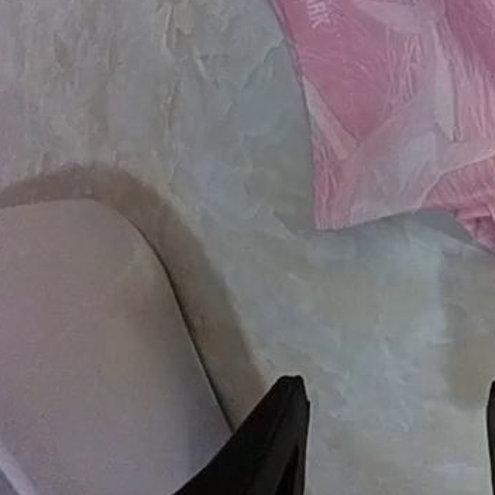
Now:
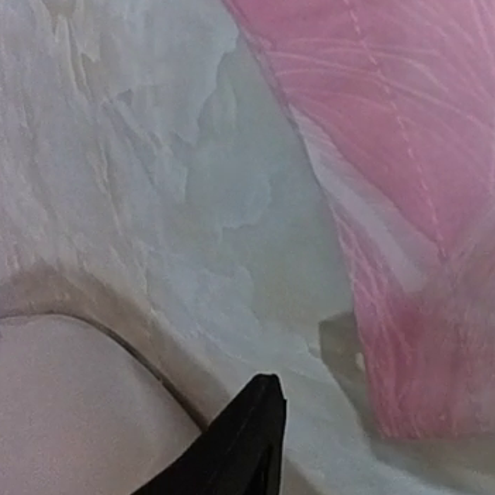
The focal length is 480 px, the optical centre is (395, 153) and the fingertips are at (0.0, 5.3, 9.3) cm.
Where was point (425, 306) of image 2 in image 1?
[346, 165]
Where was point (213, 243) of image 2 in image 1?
[234, 145]
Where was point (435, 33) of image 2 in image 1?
[370, 54]
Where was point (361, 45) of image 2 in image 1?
[340, 54]
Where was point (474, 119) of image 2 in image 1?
[380, 91]
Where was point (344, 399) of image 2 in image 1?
[287, 250]
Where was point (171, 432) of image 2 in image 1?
[158, 282]
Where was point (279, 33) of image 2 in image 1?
[305, 42]
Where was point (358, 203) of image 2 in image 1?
[324, 121]
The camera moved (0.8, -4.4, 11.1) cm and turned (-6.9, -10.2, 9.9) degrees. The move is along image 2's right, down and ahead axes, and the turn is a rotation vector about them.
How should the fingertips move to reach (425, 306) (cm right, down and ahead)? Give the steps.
Match in image 1: (346, 165)
Lens distortion: small
Without the rotation = (346, 165) rotated by (6.9, 10.2, -9.9) degrees = (429, 108)
Shift in y = 108 - 306 = -198 px
Pixels from centre = 108 - 153 = -45 px
Depth = (focal length × move down - pixels from centre × move ahead) / shift = (480 × (-4.4) - (-45) × 11.1) / (-198) = (-2112 - (-499.5)) / (-198) = -1612.5 / (-198) = 8.1 cm
Right of the camera = (x - centre x) × depth / focal length = (425 - 395) × 8.1 / 480 = 0.5 cm
Down from the camera = (y - centre y) × depth / focal length = (306 - 153) × 8.1 / 480 = 2.6 cm
From the fingertips = (right, down, depth) - fingertips = (0.5, 2.6, 8.1) - (0.0, 5.3, 9.3) = (0.5, -2.7, -1.2) cm
Between the fingers? no
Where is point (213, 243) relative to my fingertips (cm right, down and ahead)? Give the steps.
Match in image 1: (234, 145)
Lens distortion: large, but it mostly cancels out here
Without the rotation = (234, 145) rotated by (6.9, 10.2, -9.9) degrees = (320, 108)
Shift in y = 108 - 243 = -135 px
Pixels from centre = 108 - 153 = -45 px
Depth = (focal length × move down - pixels from centre × move ahead) / shift = (480 × (-4.4) - (-45) × 11.1) / (-135) = (-2112 - (-499.5)) / (-135) = -1612.5 / (-135) = 11.9 cm
Right of the camera ≈ -4.8 cm
Down from the camera ≈ 2.4 cm
From the fingertips = (right, down, depth) - fingertips = (-4.8, 2.4, 11.9) - (0.0, 5.3, 9.3) = (-4.8, -2.9, 2.6) cm
Between the fingers? no
